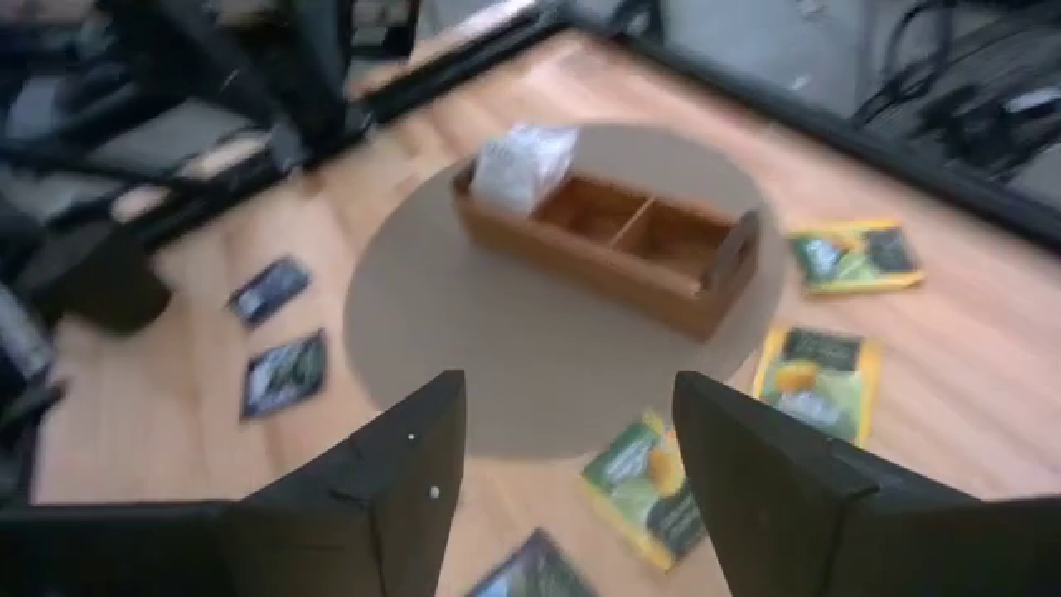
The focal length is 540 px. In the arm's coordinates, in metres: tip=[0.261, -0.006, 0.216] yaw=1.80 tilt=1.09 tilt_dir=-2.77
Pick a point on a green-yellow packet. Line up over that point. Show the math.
Green-yellow packet: pixel (819, 365)
Where the gripper would land: below the picture
Gap right in the picture ≈ 0.118 m
Gap up in the picture ≈ 0.137 m
Picture right, in the arm's axes = (cos(yaw), sin(yaw)) = (cos(1.80), sin(1.80)) = (-0.227, 0.974)
Picture up, in the arm's axes = (-sin(yaw), cos(yaw)) = (-0.974, -0.227)
Move = gap right · picture right + gap up · picture up = 0.118 · (-0.227, 0.974) + 0.137 · (-0.974, -0.227) = (-0.160, 0.084) m
New position = tip + move = (0.261, -0.006) + (-0.160, 0.084) = (0.101, 0.078) m
Length of the move = √((-0.160)² + 0.084²) = 0.181 m
Lined up to begin with (within 0.02 m)? 0.181 ≥ 0.02, so no
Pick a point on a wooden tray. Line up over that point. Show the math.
Wooden tray: pixel (647, 247)
Where the gripper would land: below the picture
Gap right in the picture ≈ 0.027 m
Gap up in the picture ≈ 0.252 m
Picture right, in the arm's axes = (cos(yaw), sin(yaw)) = (cos(1.80), sin(1.80)) = (-0.227, 0.974)
Picture up, in the arm's axes = (-sin(yaw), cos(yaw)) = (-0.974, -0.227)
Move = gap right · picture right + gap up · picture up = 0.027 · (-0.227, 0.974) + 0.252 · (-0.974, -0.227) = (-0.252, -0.031) m
New position = tip + move = (0.261, -0.006) + (-0.252, -0.031) = (0.009, -0.037) m
Length of the move = √((-0.252)² + (-0.031)²) = 0.254 m
Lined up to begin with (within 0.02 m)? 0.254 ≥ 0.02, so no
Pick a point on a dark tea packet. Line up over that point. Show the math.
Dark tea packet: pixel (285, 370)
Where the gripper would land: below the picture
Gap right in the picture ≈ -0.285 m
Gap up in the picture ≈ 0.198 m
Picture right, in the arm's axes = (cos(yaw), sin(yaw)) = (cos(1.80), sin(1.80)) = (-0.227, 0.974)
Picture up, in the arm's axes = (-sin(yaw), cos(yaw)) = (-0.974, -0.227)
Move = gap right · picture right + gap up · picture up = -0.285 · (-0.227, 0.974) + 0.198 · (-0.974, -0.227) = (-0.128, -0.323) m
New position = tip + move = (0.261, -0.006) + (-0.128, -0.323) = (0.133, -0.329) m
Length of the move = √((-0.128)² + (-0.323)²) = 0.347 m
Lined up to begin with (within 0.02 m)? 0.347 ≥ 0.02, so no
